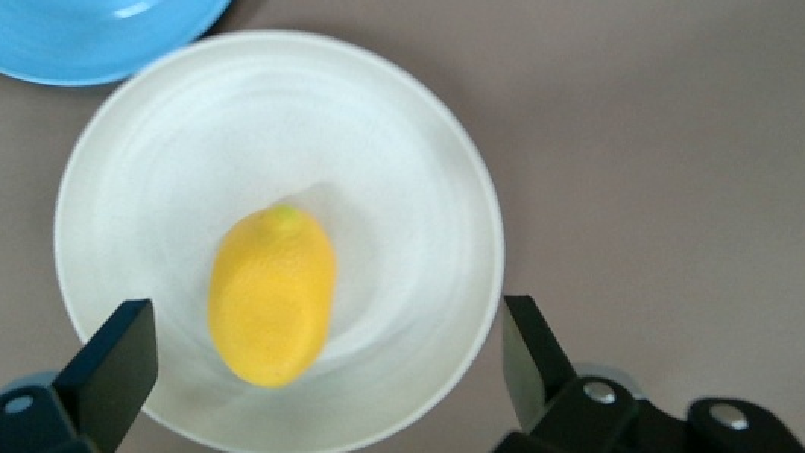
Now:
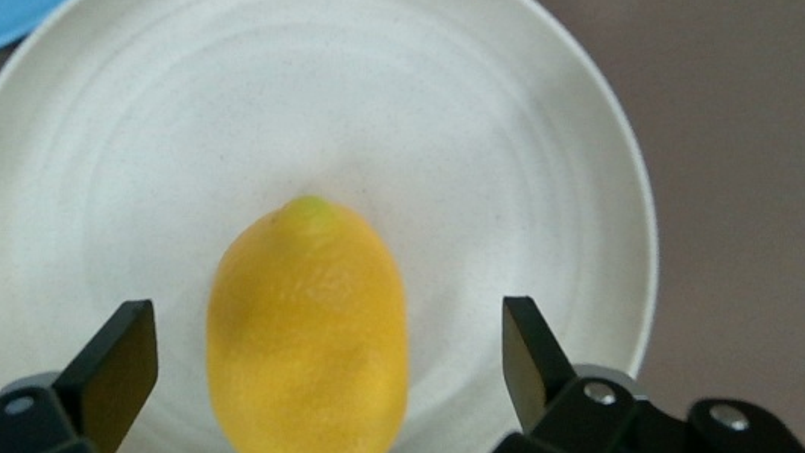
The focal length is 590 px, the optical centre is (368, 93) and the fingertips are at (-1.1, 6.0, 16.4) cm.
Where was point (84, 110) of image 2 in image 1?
[153, 123]
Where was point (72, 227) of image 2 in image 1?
[133, 195]
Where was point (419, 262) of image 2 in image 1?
[354, 256]
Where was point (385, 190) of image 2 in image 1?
[338, 206]
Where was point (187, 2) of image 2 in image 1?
[229, 67]
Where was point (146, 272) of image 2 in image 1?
[175, 232]
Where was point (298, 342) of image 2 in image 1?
[263, 291]
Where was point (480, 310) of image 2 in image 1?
[389, 295]
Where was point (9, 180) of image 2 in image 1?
[100, 161]
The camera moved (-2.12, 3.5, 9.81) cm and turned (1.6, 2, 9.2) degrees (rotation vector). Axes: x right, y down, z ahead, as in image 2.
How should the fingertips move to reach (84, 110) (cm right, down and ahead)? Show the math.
Same point in image 1: (153, 123)
Lens distortion: small
Corrected for the turn = (153, 123) rotated by (-1.6, -2, -9.2) degrees = (138, 176)
Shift in y = 176 - 110 = 66 px
Pixels from centre = 176 - 93 = 83 px
Depth = (focal length · move down - pixels from centre · move ahead) / shift = (590 · 3.5 - 83 · 9.81) / 66 = (2065 - 814.23) / 66 = 1250.77 / 66 = 19.0 cm
Right of the camera = (x - centre x) · depth / focal length = (84 - 368) · 19.0 / 590 = -9.1 cm
Down from the camera = (y - centre y) · depth / focal length = (110 - 93) · 19.0 / 590 = 0.5 cm
From the fingertips = (right, down, depth) - fingertips = (-9.1, 0.5, 19.0) - (-1.1, 6.0, 16.4) = (-8.0, -5.5, 2.6) cm
Between the fingers? no
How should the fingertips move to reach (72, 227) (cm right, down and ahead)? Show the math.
Same point in image 1: (133, 195)
Lens distortion: small
Corrected for the turn = (133, 195) rotated by (-1.6, -2, -9.2) degrees = (129, 252)
Shift in x = 129 - 72 = 57 px
Pixels from centre = 129 - 368 = -239 px
Depth = (focal length · move right - pixels from centre · move ahead) / shift = (590 · (-2.12) - (-239) · 9.81) / 57 = (-1250.8 - (-2344.59)) / 57 = 1093.79 / 57 = 19.2 cm
Right of the camera = (x - centre x) · depth / focal length = (72 - 368) · 19.2 / 590 = -9.6 cm
Down from the camera = (y - centre y) · depth / focal length = (227 - 93) · 19.2 / 590 = 4.4 cm
From the fingertips = (right, down, depth) - fingertips = (-9.6, 4.4, 19.2) - (-1.1, 6.0, 16.4) = (-8.5, -1.6, 2.8) cm
Between the fingers? no
